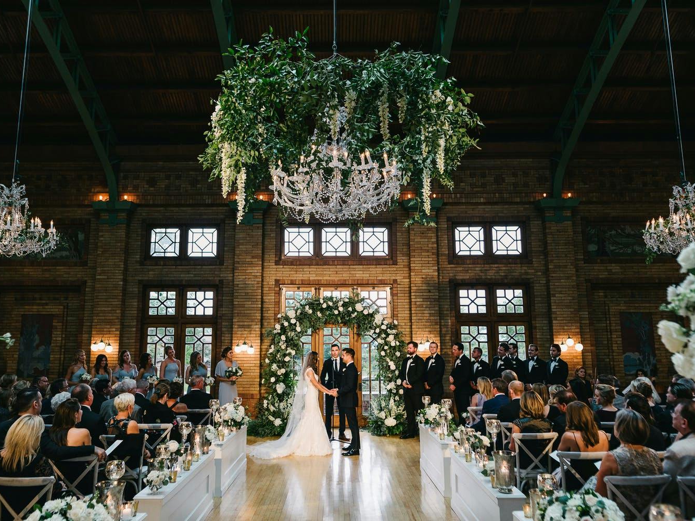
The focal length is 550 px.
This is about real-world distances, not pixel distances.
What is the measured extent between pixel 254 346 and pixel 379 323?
2.77 meters

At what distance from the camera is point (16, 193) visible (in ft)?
28.6

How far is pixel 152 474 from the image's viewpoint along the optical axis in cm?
426

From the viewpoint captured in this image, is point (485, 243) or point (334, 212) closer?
point (334, 212)

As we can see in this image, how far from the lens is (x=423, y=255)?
40.6 ft

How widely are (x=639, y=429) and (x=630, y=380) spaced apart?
9681 millimetres

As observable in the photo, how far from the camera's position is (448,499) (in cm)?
626

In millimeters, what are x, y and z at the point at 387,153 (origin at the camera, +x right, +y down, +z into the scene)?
(473, -1281, 6641)

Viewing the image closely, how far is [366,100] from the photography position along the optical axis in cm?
520

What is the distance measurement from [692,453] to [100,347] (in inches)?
432

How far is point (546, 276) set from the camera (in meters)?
12.5

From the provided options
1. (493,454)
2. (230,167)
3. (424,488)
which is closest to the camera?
(493,454)

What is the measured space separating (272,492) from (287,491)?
0.63 feet

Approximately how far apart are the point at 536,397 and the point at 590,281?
8235 mm

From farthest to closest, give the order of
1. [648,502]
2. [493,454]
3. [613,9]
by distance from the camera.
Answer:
[613,9] > [493,454] > [648,502]

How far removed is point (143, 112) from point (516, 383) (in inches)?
406

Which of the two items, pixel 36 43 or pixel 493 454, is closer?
pixel 493 454

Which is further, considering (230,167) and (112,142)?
(112,142)

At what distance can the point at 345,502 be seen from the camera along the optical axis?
624 centimetres

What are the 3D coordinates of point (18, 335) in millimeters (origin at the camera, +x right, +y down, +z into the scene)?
(-7355, 1675, 12191)

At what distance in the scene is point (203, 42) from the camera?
1122cm

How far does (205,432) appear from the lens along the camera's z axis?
6.40 metres

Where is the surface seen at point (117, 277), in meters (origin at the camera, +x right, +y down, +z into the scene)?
(-5.11, 0.38, 12.15)
